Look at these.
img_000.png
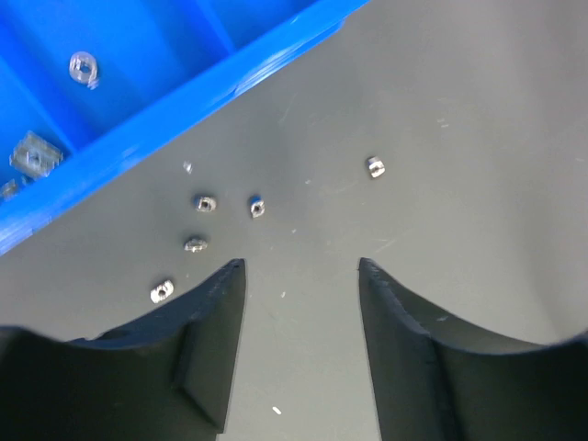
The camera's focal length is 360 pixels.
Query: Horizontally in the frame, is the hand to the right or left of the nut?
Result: Right
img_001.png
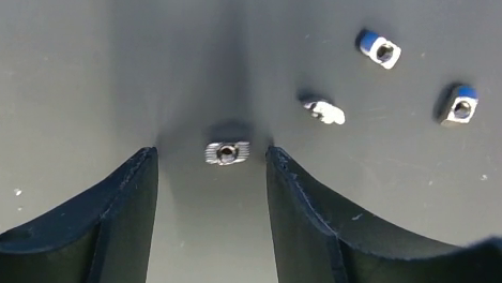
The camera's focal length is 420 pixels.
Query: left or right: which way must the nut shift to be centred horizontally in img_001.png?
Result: Left
